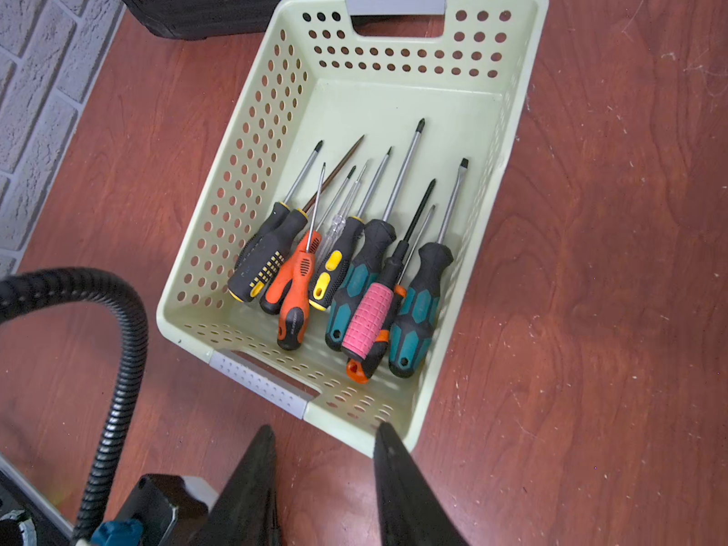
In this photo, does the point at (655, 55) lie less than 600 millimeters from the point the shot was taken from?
yes
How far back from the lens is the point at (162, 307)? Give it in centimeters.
Close to 22.8 centimeters.
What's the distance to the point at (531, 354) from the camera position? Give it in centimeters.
Estimated at 24.3 centimeters.
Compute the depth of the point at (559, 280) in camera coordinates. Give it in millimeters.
The depth is 249 millimeters.
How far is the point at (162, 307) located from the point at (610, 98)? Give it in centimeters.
39.3 centimeters
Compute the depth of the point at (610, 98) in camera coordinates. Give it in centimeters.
About 26.9 centimeters.
